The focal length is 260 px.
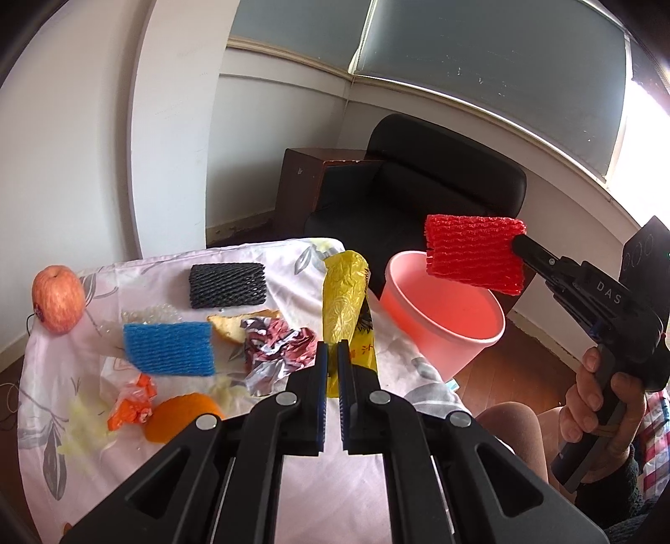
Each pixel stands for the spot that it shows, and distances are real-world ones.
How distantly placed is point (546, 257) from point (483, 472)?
17.3 centimetres

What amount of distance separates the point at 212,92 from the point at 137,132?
263mm

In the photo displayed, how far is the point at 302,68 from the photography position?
0.938 meters

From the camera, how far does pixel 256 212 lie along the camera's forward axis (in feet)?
4.535

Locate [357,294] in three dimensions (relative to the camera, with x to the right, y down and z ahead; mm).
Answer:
(15, 6, 153)

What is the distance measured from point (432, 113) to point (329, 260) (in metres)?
1.369

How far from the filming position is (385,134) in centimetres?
111.7

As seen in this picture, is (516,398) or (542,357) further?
(542,357)

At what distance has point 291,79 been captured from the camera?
950 millimetres

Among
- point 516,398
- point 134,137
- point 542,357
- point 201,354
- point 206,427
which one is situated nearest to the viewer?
point 206,427

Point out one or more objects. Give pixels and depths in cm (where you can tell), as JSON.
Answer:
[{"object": "pink bin", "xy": [443, 322]}, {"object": "black armchair", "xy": [418, 196], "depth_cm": 107.8}, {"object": "orange wrapper", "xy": [129, 404], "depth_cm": 14.1}, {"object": "yellow plastic wrapper", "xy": [344, 293], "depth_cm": 14.9}, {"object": "blue foam net", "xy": [169, 349]}, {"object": "black foam net", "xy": [228, 285]}]

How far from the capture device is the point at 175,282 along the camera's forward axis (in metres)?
0.301

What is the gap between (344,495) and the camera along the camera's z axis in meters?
0.165

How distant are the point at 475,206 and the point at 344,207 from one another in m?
0.580

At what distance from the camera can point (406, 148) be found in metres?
1.090

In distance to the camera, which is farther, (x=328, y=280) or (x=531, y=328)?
(x=531, y=328)

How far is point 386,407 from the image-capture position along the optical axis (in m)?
0.072

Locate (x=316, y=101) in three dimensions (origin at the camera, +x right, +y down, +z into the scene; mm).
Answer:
(-93, -1026, 1181)
